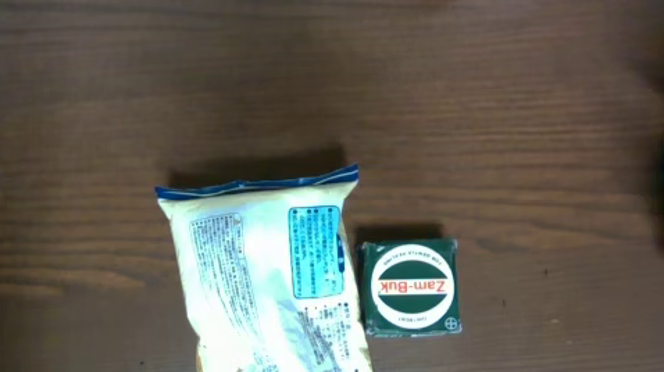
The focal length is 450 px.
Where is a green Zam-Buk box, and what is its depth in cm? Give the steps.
Position in the image: (410, 279)
Edge pixels: (361, 291), (457, 285)
Apparent size = √((457 - 361)² + (291 - 285)²) = 96 px
True size ≈ 6.3 cm
Depth = focal length × true size / apparent size = 450 × 6.3 / 96 = 29.5 cm
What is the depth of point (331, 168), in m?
0.331
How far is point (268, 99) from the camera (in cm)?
33.7
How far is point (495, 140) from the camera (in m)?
0.333
